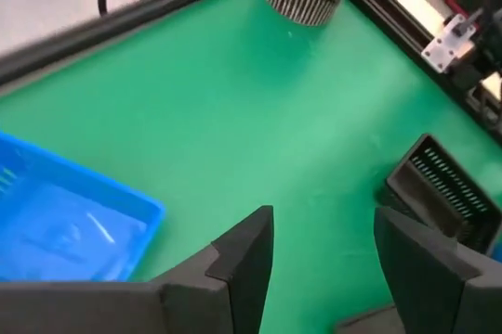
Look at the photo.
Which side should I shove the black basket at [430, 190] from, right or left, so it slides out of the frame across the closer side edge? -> left
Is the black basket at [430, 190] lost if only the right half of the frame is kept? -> no
